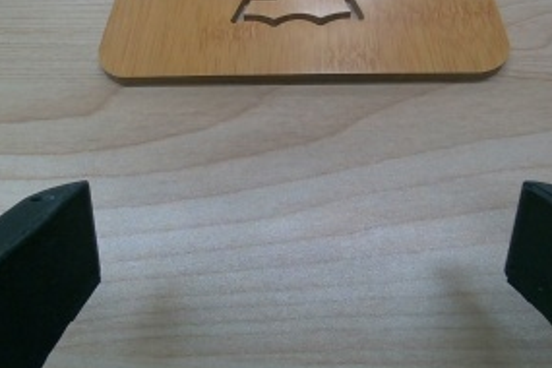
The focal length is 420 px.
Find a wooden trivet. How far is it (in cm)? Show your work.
Position in the image: (303, 2)
Edges: (113, 7), (496, 7)
Span in the image = 496 − 113 = 383 px
True span ≈ 13.9 cm
Distance from the camera = focal length × true span ÷ span in the image = 420 × 13.9 ÷ 383 = 15.2 cm
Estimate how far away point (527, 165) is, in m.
0.121
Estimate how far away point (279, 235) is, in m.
0.116
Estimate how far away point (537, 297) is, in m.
0.081
